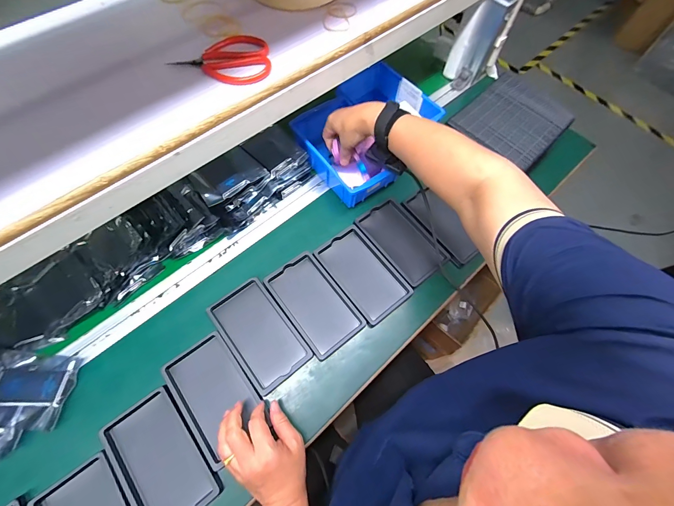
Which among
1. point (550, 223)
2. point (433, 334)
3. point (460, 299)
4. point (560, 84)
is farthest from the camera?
point (560, 84)

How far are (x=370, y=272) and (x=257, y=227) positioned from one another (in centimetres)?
21.6

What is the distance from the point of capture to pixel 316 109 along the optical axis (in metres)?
0.584

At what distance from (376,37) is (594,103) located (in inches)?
80.72

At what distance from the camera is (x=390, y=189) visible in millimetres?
591

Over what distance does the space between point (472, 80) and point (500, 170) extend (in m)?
0.482

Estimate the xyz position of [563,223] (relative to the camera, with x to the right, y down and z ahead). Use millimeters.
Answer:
(208, -27, 283)

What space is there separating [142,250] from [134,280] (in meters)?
0.063

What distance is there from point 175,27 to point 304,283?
0.416 metres

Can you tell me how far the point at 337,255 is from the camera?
1.750ft

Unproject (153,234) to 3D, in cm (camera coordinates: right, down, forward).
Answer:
(-28.7, -2.8, 48.2)

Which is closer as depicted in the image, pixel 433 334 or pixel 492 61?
pixel 492 61

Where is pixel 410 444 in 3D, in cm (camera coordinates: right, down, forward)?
(6.9, 18.1, 29.1)

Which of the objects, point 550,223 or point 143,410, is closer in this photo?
point 550,223

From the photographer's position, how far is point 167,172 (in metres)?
0.394

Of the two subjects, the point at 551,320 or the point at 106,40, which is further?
the point at 106,40

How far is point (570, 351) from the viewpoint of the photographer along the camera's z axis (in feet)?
0.710

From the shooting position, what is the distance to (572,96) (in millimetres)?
1844

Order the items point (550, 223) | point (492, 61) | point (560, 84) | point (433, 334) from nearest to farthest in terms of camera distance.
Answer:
point (550, 223)
point (492, 61)
point (433, 334)
point (560, 84)

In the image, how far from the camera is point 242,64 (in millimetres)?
386

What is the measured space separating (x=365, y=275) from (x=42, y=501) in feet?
1.670

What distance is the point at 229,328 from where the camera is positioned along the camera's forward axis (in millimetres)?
488

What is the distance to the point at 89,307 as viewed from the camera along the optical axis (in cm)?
47.5
